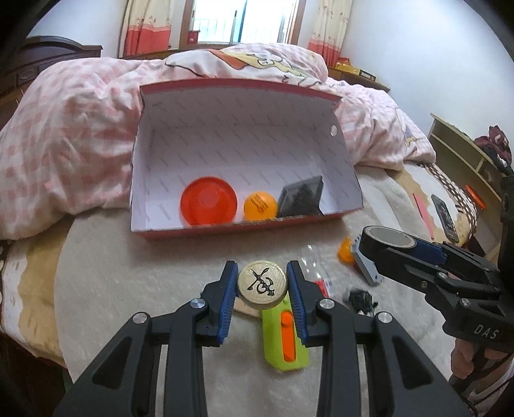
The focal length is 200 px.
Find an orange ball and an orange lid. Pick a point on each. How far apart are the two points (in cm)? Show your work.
Orange ball: pixel (260, 206), depth ≈ 21.4 cm
Orange lid: pixel (208, 205), depth ≈ 21.5 cm
Difference across the image ≈ 5.8 cm
Depth difference = 21.5 - 21.4 = 0.1 cm
Distance = √(difference across the image² + depth difference²) = √(5.8² + 0.1²) = 5.8 cm
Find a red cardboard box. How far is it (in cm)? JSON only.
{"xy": [237, 225], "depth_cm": 19.5}
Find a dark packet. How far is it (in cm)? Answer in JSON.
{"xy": [300, 197], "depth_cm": 23.4}
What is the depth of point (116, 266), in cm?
17.3
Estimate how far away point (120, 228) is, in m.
0.207
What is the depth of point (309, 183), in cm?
23.5
